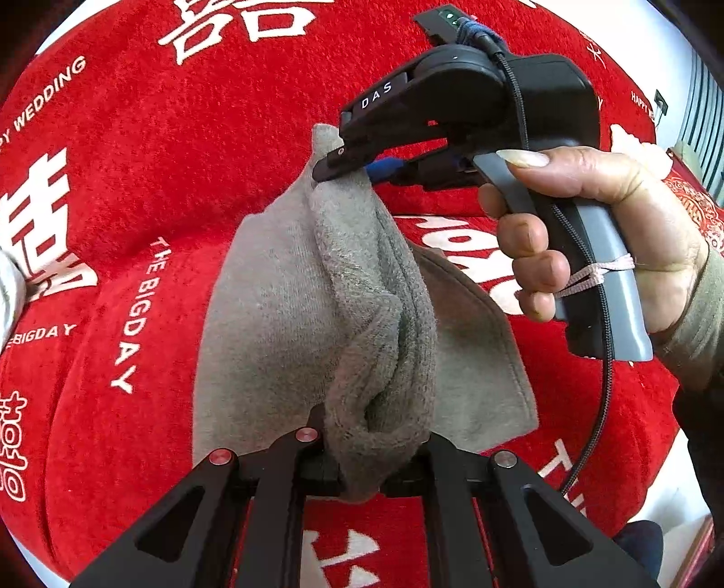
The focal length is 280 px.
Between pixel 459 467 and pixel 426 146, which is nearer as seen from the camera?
pixel 459 467

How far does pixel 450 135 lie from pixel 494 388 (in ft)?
0.56

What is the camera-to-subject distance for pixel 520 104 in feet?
0.24

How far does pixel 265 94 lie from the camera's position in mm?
259

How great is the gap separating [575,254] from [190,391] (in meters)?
0.28

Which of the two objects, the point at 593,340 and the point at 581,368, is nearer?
the point at 593,340

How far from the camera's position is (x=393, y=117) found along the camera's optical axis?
110 mm

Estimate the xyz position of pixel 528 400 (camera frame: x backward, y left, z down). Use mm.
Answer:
(-177, -123, 69)

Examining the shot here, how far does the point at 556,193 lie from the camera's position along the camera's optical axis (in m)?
0.09

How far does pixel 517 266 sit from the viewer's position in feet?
0.36

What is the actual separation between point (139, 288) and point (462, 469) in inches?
16.63

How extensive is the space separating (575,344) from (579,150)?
8.1 centimetres

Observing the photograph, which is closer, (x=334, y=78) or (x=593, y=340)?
(x=593, y=340)

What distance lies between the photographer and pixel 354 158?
154 mm

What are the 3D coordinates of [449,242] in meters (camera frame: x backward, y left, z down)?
(-0.381, -0.121, -0.096)

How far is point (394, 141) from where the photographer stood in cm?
13.2

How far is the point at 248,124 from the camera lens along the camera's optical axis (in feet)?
0.89
